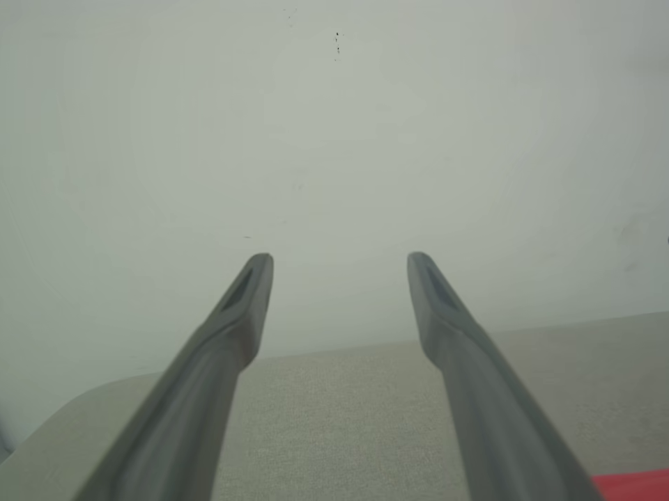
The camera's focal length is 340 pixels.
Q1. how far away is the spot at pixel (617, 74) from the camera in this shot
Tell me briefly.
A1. The spot at pixel (617, 74) has a depth from the camera of 62.2 centimeters.

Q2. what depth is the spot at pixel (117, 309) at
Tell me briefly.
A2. From the lens, the spot at pixel (117, 309) is about 69.8 centimeters away.

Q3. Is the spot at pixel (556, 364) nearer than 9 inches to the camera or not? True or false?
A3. False

